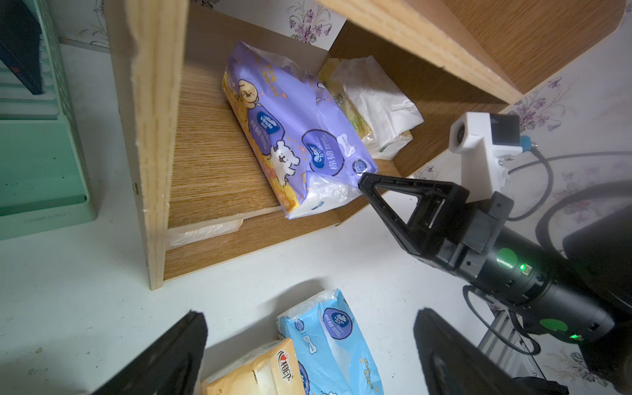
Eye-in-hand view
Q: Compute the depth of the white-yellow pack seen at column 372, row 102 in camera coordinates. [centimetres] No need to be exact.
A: Approximately 25 centimetres.
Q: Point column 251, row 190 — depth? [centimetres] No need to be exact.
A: About 19 centimetres.
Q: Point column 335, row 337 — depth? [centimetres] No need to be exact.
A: Approximately 30 centimetres.
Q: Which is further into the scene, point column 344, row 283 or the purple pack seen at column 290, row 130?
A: It's point column 344, row 283.
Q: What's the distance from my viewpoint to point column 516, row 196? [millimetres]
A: I'd estimate 614 millimetres.
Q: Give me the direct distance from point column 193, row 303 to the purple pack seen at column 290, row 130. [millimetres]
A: Somewhere around 238 millimetres.
